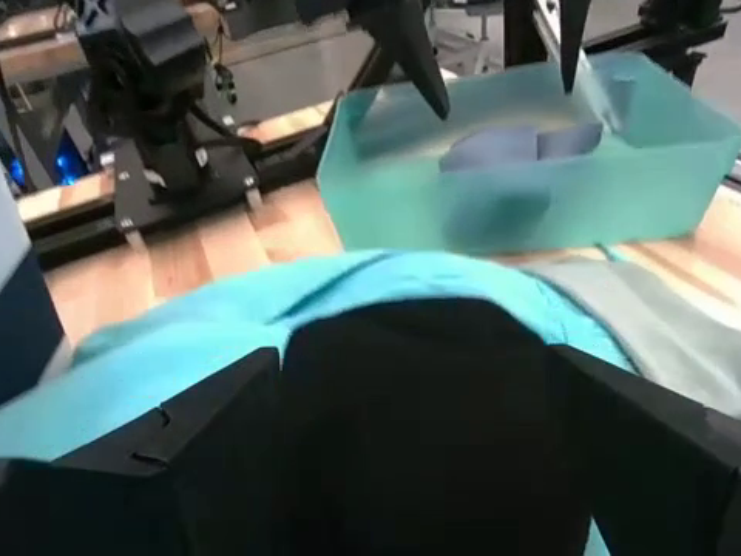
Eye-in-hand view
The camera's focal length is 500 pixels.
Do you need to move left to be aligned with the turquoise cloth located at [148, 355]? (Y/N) Y
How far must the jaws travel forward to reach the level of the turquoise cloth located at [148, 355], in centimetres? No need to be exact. 7 centimetres
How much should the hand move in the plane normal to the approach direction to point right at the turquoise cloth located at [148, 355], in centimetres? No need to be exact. 9 centimetres to the left, 3 centimetres down
